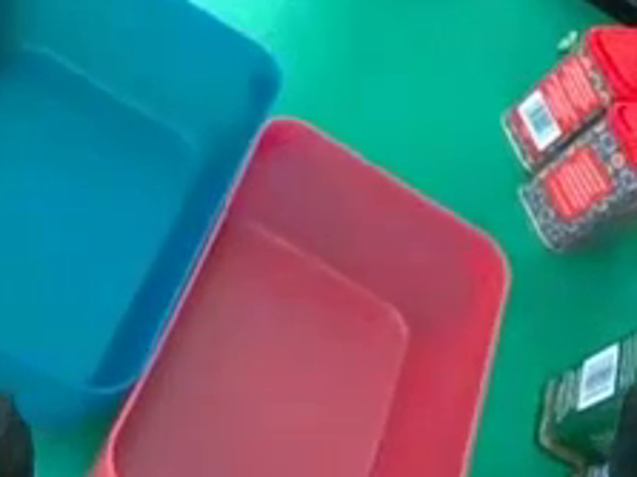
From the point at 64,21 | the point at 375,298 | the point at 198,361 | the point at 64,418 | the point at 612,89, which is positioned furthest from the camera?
the point at 612,89

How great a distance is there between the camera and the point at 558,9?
674 mm

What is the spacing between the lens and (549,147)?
1.773ft

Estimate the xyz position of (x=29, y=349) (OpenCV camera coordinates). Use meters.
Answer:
(-0.115, 0.044, 0.358)

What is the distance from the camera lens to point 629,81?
0.508 m

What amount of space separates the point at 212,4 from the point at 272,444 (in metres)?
0.250

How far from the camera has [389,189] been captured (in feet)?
1.341

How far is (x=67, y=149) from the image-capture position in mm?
413

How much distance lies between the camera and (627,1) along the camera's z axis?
699 millimetres

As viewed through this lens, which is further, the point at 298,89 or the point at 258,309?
the point at 298,89

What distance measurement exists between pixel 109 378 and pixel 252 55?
155 mm

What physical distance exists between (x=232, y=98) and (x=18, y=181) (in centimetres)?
10.3

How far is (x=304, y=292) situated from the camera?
0.434 m

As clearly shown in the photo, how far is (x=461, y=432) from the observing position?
1.198ft

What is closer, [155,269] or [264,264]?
[155,269]

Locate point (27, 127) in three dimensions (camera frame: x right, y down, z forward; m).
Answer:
(-0.132, -0.050, 0.408)

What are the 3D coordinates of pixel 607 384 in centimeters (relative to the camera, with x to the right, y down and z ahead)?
(13.0, 6.7, 43.2)

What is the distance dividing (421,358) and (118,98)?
188 mm

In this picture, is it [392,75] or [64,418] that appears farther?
[392,75]

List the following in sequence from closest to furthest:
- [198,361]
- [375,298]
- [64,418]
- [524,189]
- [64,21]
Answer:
[64,418] < [198,361] < [64,21] < [375,298] < [524,189]

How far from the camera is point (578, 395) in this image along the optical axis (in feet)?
1.459

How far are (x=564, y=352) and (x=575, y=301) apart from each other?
0.039 meters

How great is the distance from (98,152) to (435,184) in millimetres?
194
